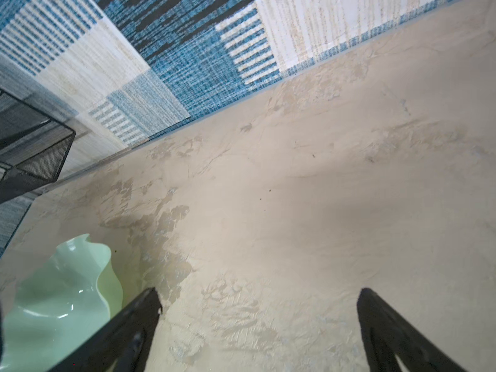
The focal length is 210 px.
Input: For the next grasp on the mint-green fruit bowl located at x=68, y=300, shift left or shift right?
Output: left
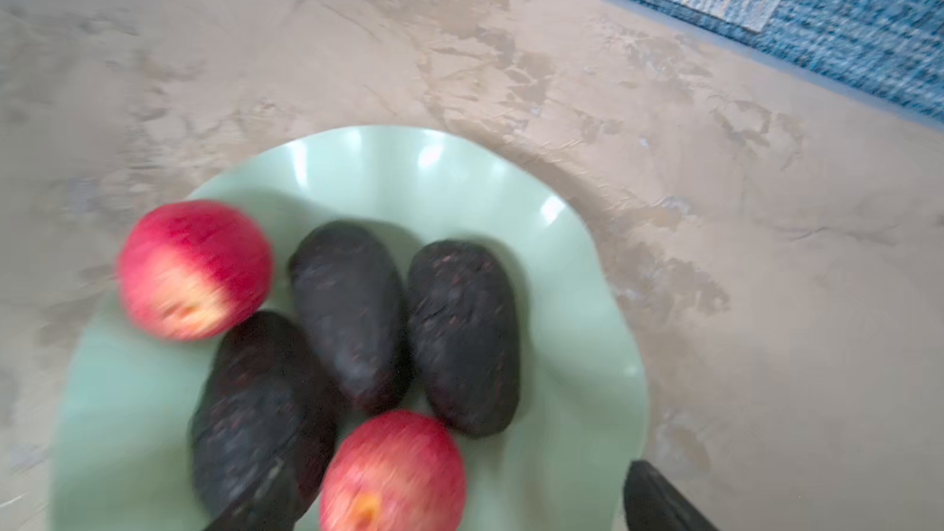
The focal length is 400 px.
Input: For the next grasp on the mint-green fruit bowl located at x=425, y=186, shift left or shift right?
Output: left
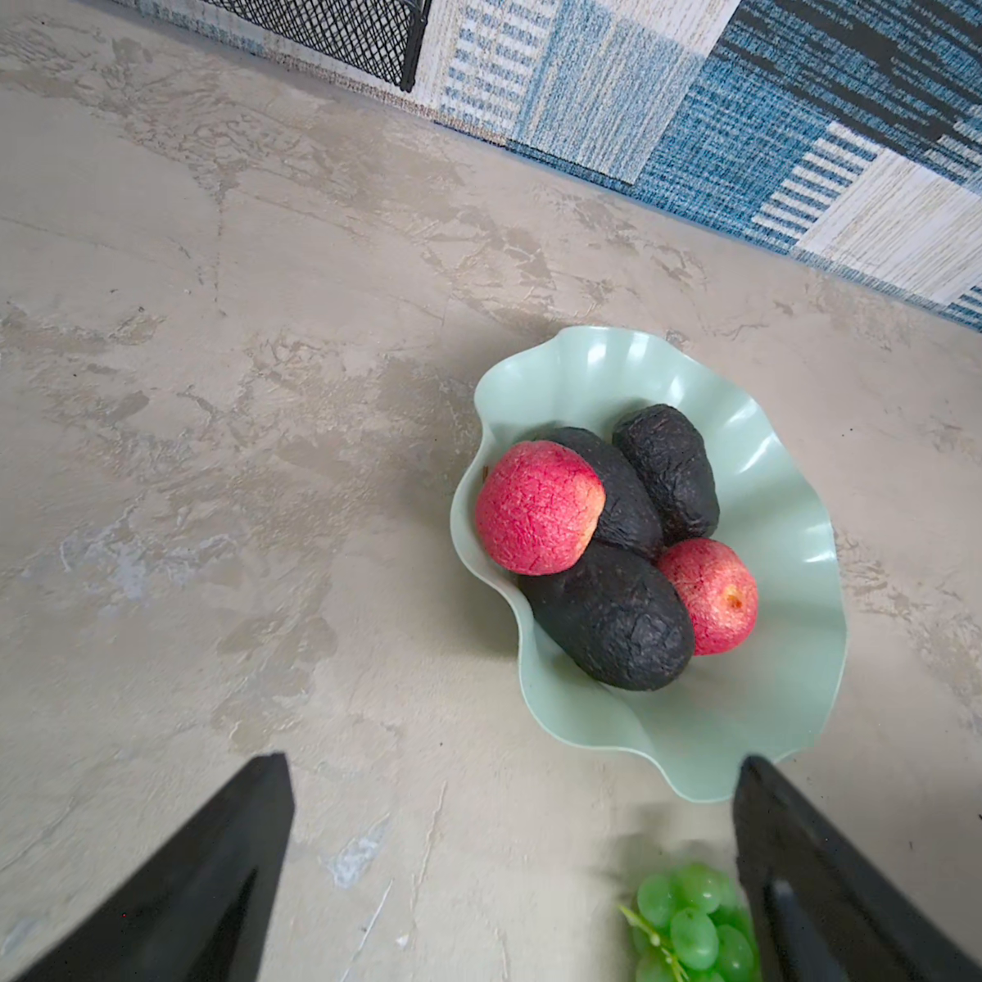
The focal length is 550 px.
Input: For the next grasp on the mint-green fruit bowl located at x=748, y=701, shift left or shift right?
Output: right
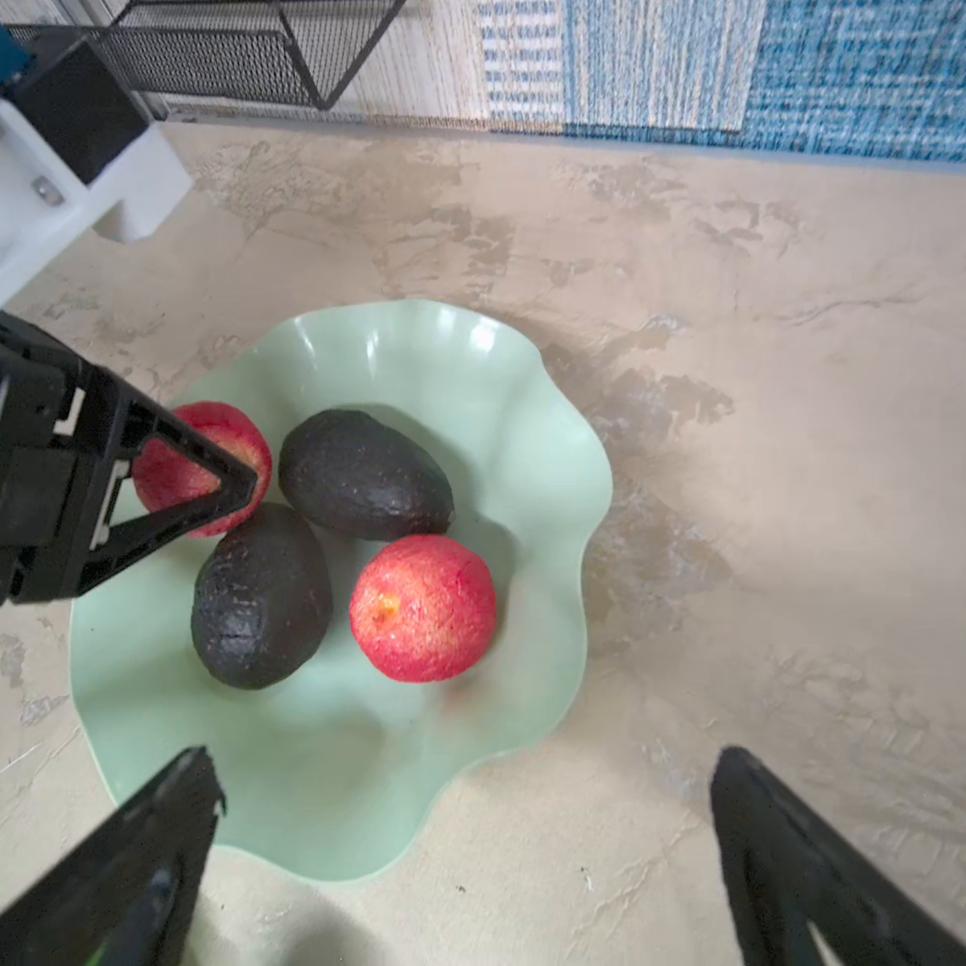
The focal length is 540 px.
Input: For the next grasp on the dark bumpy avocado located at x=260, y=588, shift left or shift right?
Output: left
